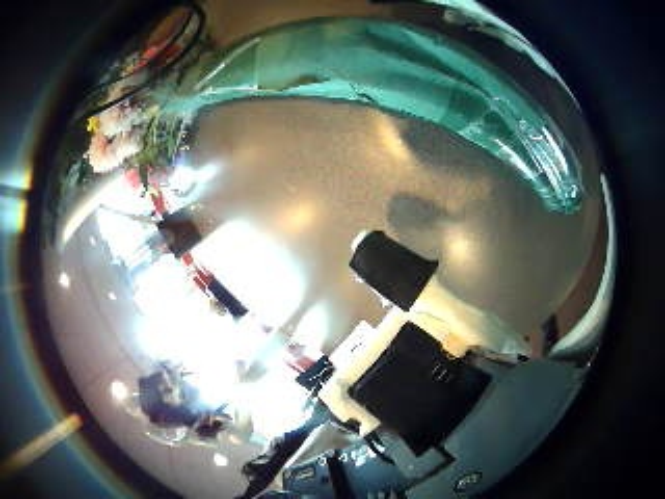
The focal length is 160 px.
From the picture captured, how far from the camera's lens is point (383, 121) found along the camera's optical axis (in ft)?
0.209

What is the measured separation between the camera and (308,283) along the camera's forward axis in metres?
0.185

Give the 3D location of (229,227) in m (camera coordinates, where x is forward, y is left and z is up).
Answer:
(0.212, 0.147, 0.027)

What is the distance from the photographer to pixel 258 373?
436 mm

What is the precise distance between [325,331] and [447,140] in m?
0.291

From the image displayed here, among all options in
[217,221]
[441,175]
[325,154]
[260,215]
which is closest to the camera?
[441,175]

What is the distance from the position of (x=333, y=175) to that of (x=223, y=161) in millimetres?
133

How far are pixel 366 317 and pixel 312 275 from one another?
0.077 m

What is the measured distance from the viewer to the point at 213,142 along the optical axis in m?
0.129

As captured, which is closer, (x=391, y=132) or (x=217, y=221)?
(x=391, y=132)

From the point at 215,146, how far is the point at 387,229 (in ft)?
0.637

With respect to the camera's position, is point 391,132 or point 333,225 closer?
point 391,132

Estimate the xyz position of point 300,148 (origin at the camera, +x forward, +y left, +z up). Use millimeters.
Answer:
(94, 18, 65)

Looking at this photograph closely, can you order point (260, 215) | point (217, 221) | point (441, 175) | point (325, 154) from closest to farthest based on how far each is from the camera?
point (441, 175), point (325, 154), point (260, 215), point (217, 221)

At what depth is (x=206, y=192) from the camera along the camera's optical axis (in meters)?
0.194

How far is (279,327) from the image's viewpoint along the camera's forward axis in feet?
1.380

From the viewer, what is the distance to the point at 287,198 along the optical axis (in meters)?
0.125

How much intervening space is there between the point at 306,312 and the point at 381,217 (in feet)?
0.681

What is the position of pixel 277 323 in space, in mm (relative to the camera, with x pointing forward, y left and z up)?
(401, 140, -215)

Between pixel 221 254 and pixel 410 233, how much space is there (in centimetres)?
36.3

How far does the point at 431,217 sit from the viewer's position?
79 mm

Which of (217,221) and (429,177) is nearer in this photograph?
(429,177)

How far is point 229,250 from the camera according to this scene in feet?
0.866
